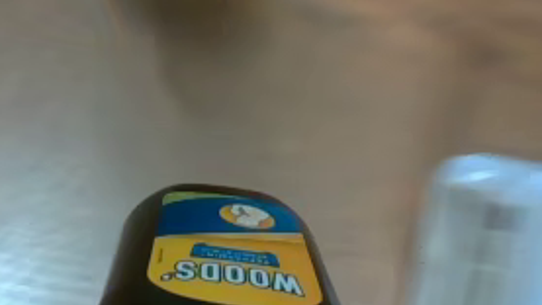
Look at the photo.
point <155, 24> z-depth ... 10 inches
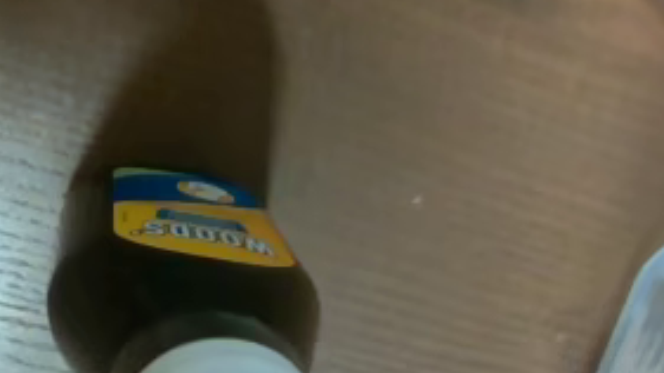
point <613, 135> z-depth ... 9 inches
